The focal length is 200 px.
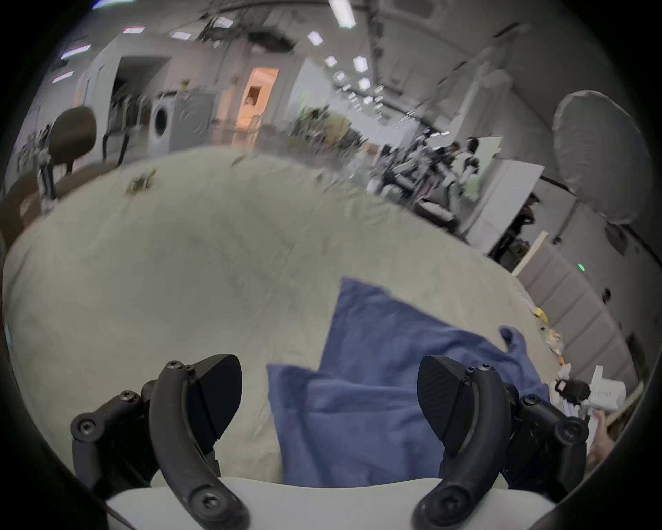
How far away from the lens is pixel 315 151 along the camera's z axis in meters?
4.691

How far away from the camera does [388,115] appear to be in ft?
17.276

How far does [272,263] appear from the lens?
0.980 ft

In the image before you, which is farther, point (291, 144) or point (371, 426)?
point (291, 144)

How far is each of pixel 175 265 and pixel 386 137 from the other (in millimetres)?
7312

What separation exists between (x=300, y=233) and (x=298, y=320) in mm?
203

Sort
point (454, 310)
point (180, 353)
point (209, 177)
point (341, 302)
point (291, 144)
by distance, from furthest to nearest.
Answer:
point (291, 144)
point (209, 177)
point (454, 310)
point (341, 302)
point (180, 353)

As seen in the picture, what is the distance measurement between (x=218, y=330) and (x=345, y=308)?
172 millimetres

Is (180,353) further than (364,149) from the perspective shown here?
No

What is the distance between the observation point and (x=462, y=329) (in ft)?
1.139

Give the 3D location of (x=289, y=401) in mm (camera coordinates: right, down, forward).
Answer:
(-42, 134, 161)

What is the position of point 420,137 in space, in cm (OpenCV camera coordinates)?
(172.8, -248.7, 303.5)

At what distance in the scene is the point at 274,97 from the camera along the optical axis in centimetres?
479.3

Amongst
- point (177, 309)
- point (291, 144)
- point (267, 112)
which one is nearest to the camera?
point (177, 309)

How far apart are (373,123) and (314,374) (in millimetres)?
7410

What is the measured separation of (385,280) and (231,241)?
29.4 cm

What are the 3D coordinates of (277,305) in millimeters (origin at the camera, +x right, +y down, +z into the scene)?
(-70, 52, 246)

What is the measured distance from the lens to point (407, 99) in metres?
4.930

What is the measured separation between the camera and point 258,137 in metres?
4.216

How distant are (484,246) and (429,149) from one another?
1.923 meters

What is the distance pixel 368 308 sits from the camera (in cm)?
29.1

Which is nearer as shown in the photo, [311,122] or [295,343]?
[295,343]

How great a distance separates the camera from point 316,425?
14.9cm
